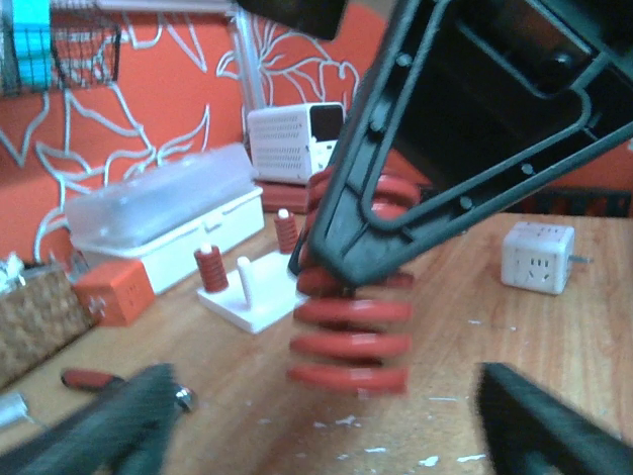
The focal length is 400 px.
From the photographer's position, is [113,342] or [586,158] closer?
[586,158]

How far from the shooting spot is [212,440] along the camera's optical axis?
0.29 metres

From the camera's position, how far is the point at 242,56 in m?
0.83

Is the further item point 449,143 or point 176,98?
point 176,98

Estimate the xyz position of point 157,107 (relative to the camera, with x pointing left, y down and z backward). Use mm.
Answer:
(282, -230, -703)

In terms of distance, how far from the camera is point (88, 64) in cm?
50.2

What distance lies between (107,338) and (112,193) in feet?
0.59

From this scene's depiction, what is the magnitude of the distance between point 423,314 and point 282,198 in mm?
410

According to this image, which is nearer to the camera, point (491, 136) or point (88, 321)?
point (491, 136)

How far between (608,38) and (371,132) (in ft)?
0.17

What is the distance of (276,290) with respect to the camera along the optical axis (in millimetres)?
459

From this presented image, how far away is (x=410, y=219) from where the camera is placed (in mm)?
81

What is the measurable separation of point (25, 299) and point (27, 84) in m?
0.23

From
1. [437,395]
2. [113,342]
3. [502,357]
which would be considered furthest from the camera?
[113,342]

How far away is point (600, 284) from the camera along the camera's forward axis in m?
0.40

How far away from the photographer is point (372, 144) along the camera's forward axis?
85 mm

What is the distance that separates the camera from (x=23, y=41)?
415 mm

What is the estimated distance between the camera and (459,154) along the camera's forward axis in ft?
0.43

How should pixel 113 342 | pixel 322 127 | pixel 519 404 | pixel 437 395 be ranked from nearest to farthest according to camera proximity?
1. pixel 519 404
2. pixel 437 395
3. pixel 113 342
4. pixel 322 127

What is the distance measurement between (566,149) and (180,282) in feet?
1.74

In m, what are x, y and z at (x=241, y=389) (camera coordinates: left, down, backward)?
(0.065, 0.131, -0.338)

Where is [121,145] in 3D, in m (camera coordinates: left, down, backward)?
(0.323, -0.153, -0.657)
